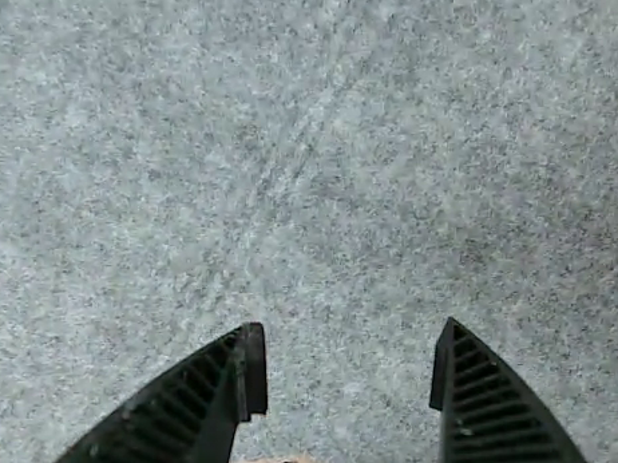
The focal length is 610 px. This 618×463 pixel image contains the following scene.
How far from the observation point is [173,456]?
0.093 m

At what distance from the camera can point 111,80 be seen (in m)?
0.203

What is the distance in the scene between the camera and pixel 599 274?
22.0 cm

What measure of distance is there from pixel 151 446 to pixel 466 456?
0.047 meters

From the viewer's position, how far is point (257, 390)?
0.124m

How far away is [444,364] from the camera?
0.395ft

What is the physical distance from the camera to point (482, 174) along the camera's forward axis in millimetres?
212

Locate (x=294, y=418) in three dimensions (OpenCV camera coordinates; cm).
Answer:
(-0.5, 7.0, 22.5)

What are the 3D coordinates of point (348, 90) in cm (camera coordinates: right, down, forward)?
(1.3, -4.7, 20.5)

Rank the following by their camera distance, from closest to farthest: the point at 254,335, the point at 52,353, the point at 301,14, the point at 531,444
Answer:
the point at 531,444
the point at 254,335
the point at 301,14
the point at 52,353

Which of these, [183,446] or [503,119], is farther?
[503,119]

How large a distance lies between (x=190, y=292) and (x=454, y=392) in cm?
13.0

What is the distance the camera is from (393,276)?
0.218 meters

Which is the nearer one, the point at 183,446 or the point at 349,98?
the point at 183,446

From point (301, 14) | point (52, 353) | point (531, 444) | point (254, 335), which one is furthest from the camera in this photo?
point (52, 353)

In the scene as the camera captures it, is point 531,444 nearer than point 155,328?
Yes

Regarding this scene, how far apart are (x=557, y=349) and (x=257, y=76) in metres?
0.145

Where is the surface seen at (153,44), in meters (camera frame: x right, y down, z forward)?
(-0.051, -0.062, 0.201)

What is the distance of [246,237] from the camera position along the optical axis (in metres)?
0.214

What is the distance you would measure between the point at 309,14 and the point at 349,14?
0.013 metres

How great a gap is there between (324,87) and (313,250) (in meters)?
0.056

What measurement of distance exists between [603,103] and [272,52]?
0.112 m

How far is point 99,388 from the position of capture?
8.79 inches
